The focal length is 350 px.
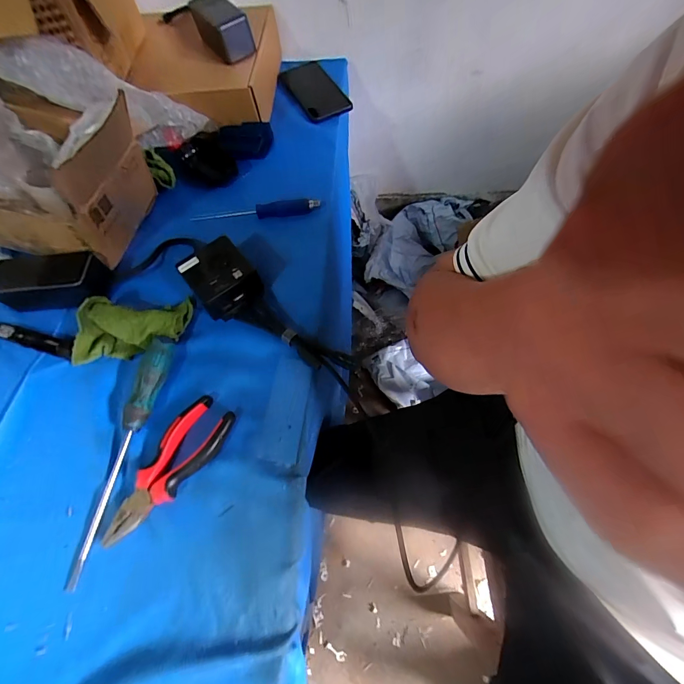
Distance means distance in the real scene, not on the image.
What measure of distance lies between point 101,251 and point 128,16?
0.41 m

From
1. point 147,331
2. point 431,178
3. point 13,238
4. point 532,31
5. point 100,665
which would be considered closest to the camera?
point 100,665

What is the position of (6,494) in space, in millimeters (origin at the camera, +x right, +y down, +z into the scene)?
(-347, 157, 365)

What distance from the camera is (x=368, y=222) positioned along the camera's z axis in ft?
3.06

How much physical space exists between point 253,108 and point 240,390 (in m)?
0.47

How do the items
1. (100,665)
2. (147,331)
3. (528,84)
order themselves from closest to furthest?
(100,665) → (147,331) → (528,84)

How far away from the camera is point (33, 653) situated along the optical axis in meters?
0.30

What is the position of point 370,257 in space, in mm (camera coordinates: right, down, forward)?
(81, -240, 1001)

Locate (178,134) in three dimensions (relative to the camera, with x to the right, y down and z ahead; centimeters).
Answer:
(-24.8, -31.5, 53.6)

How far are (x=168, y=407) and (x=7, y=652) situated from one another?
236 mm

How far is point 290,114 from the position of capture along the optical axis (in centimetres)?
59.0

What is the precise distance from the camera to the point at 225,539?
1.089ft

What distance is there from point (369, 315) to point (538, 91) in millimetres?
623

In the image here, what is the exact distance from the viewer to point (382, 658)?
2.556 ft

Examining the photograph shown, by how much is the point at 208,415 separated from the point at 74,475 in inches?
5.76

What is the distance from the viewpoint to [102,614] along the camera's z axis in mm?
314

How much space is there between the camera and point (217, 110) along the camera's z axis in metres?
0.56

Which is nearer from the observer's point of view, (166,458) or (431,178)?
(166,458)

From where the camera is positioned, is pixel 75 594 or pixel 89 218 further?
pixel 89 218

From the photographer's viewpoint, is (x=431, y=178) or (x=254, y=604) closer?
(x=254, y=604)

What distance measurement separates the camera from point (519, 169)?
2.894 ft

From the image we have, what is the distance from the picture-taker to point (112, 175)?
437 millimetres

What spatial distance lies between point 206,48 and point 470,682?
4.281 feet
